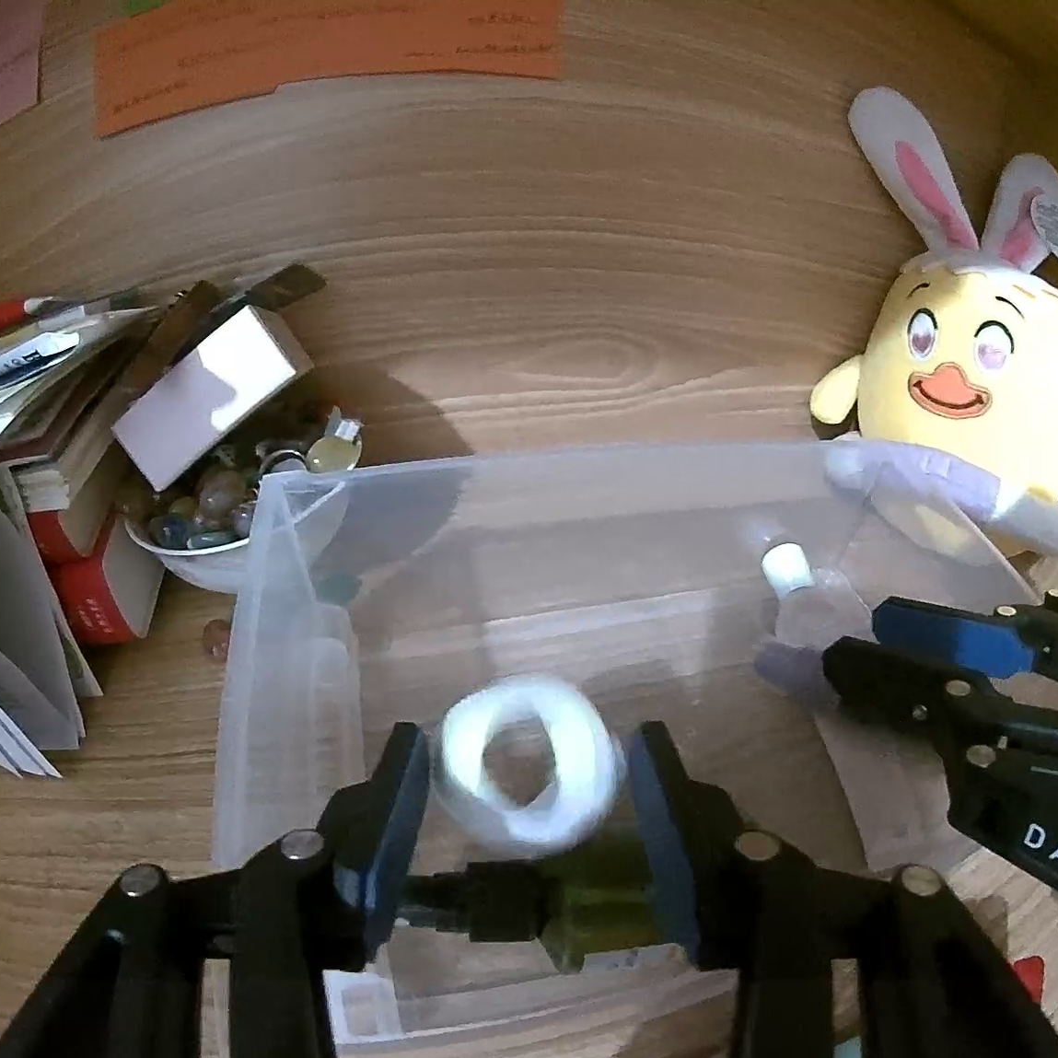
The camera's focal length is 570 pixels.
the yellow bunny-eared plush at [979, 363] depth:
7.7 inches
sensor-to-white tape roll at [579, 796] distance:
4.1 inches
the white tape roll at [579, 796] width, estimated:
1.4 inches
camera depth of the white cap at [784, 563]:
8.9 inches
